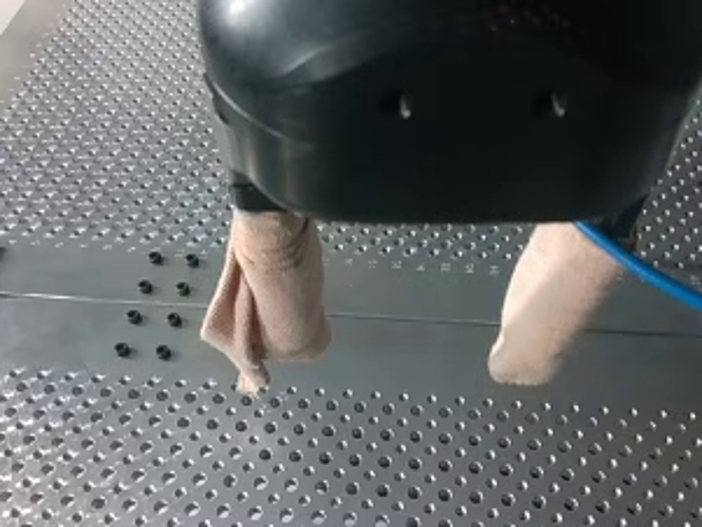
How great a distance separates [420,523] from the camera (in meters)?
0.437

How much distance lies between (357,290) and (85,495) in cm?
24.1

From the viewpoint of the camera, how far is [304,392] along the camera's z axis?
0.502 metres

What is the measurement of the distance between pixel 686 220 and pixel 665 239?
33 mm

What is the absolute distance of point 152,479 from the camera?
1.519 feet

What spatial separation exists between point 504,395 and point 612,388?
0.078 meters

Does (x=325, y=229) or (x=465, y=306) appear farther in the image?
(x=325, y=229)

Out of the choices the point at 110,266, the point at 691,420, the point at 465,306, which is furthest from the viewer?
the point at 110,266

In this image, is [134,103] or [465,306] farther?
[134,103]

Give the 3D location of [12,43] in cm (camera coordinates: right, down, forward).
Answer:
(-36.5, -23.8, 79.3)

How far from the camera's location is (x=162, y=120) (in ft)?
2.315

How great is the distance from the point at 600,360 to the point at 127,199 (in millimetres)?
419

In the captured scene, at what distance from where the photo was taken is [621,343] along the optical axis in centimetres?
52.3

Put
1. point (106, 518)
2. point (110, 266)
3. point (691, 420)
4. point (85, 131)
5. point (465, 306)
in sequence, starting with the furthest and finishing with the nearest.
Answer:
1. point (85, 131)
2. point (110, 266)
3. point (465, 306)
4. point (691, 420)
5. point (106, 518)

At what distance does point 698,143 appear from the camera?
26.28 inches

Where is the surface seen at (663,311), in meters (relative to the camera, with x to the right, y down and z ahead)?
(0.243, 0.037, 0.542)

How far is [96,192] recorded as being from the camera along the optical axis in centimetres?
64.1

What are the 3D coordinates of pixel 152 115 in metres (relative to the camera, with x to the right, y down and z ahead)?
(-0.194, -0.145, 0.711)

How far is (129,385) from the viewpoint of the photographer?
0.510 meters

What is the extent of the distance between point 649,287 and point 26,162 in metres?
0.558

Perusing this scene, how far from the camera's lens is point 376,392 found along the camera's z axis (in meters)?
0.501

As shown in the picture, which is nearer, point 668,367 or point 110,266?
point 668,367

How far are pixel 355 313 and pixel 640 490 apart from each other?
235 millimetres
